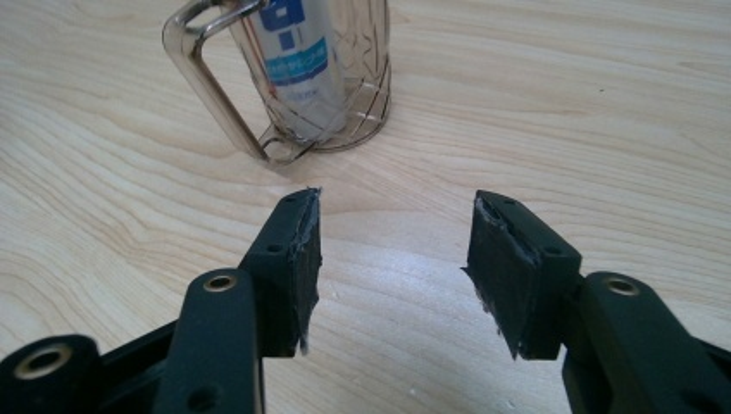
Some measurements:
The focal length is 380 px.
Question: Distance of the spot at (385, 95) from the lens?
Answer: 19.9 centimetres

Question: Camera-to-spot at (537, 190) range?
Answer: 17.6 centimetres

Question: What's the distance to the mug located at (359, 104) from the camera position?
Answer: 18.8 centimetres

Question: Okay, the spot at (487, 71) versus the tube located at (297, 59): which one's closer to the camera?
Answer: the tube located at (297, 59)

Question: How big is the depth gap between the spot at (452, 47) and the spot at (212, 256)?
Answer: 7.5 centimetres

